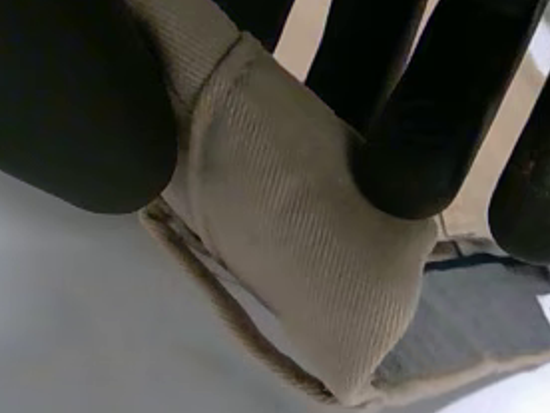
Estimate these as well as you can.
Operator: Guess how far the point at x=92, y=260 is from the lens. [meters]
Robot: 0.202 m
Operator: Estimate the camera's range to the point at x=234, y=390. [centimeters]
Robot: 20.6 cm
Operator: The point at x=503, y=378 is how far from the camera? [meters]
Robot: 0.289 m
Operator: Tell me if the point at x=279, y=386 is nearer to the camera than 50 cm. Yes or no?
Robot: yes
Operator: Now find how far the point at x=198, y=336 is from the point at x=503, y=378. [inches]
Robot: 5.3 in
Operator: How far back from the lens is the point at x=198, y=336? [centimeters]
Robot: 20.9 cm
